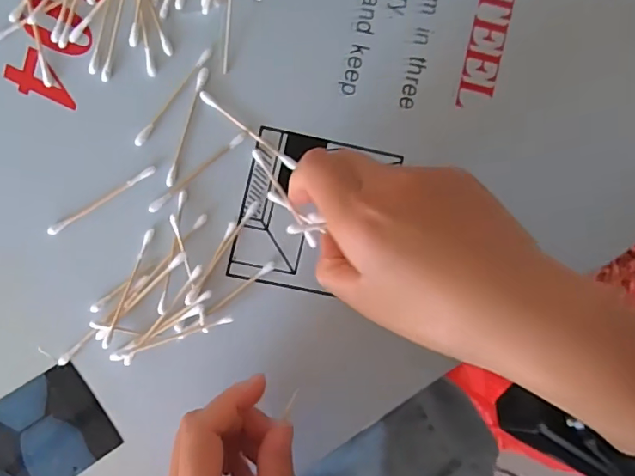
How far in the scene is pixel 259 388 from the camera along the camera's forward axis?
0.26 m

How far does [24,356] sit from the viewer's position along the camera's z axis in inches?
10.91

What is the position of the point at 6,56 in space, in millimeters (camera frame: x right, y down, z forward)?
(-180, -106, 266)

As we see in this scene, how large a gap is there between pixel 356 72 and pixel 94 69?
0.514ft

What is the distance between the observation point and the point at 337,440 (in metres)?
0.33

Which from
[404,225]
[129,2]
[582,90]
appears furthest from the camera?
[582,90]

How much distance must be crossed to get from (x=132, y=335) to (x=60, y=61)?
0.545 ft

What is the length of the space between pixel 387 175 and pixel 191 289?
0.434 ft

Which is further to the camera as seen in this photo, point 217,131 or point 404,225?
point 217,131

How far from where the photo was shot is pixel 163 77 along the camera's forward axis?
283 mm

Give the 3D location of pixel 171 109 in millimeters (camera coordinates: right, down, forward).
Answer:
(-86, -76, 284)

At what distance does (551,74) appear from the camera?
1.134 ft

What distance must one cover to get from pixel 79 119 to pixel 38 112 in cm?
2.4

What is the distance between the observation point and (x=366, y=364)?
0.34 metres

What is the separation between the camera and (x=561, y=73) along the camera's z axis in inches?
13.66

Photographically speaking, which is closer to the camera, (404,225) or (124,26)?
(404,225)

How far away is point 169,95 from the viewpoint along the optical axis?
0.932 ft

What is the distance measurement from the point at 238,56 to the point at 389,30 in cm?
9.5

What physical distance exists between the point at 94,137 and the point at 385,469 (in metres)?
0.27

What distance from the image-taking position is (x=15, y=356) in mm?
277

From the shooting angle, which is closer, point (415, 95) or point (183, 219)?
point (183, 219)

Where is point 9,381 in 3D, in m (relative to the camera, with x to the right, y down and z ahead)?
(-0.180, 0.085, 0.275)

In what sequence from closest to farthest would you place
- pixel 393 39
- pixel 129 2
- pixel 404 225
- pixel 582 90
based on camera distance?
pixel 404 225 → pixel 129 2 → pixel 393 39 → pixel 582 90
